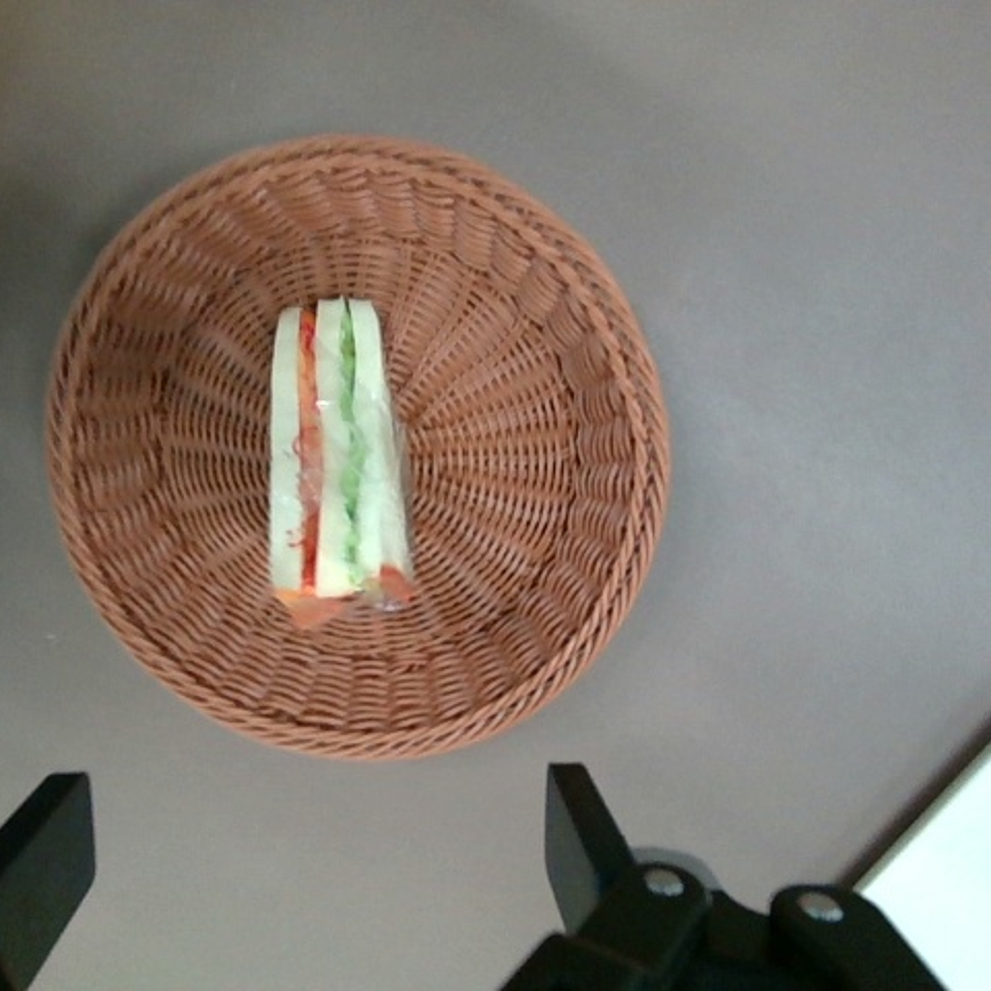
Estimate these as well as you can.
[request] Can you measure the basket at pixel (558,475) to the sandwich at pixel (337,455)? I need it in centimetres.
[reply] 12.6 centimetres
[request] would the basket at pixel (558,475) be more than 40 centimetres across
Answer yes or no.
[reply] no
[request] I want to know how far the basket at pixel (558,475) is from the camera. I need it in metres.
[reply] 0.403 metres
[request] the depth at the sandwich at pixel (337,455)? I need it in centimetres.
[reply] 32.8 centimetres
